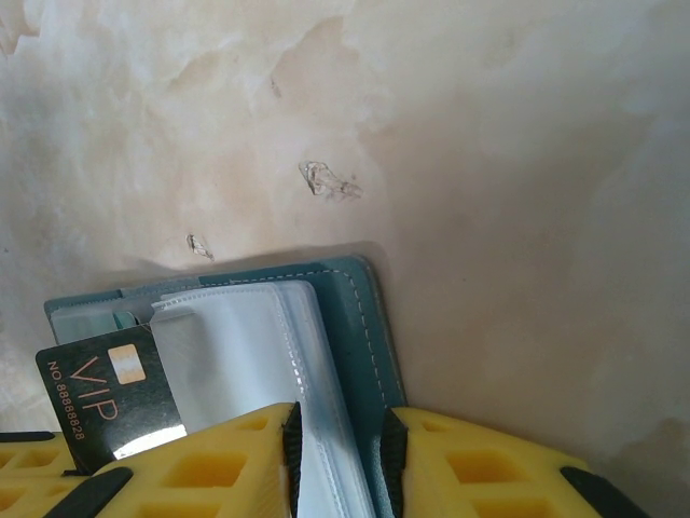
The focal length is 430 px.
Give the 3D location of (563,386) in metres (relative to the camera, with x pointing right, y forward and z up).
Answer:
(0.037, 0.071, -0.021)

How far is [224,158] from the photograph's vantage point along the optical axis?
0.353 ft

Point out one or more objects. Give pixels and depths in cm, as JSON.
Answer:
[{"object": "card holder", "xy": [358, 292], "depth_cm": 8.8}, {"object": "desk", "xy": [496, 162], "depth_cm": 6.9}, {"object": "dark card", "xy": [102, 391], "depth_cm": 11.9}]

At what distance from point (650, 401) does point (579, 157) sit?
1.53 inches

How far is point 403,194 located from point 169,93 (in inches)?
2.98

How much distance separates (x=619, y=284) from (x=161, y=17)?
0.397 feet

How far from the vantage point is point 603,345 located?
0.217 feet

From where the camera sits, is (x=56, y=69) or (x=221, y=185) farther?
(x=56, y=69)

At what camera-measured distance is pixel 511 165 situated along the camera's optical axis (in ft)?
0.22

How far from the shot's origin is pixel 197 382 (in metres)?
0.12

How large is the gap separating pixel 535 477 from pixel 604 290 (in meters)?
0.03

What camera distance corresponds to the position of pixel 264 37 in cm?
9.1

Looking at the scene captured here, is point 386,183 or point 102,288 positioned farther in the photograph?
point 102,288

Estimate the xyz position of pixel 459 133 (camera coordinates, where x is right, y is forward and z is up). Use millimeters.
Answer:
(19, 71, 22)

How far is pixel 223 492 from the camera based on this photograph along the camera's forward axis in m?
0.06

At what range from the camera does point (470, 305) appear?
7.8 centimetres

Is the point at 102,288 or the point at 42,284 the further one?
the point at 42,284

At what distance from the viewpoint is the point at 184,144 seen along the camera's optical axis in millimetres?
116
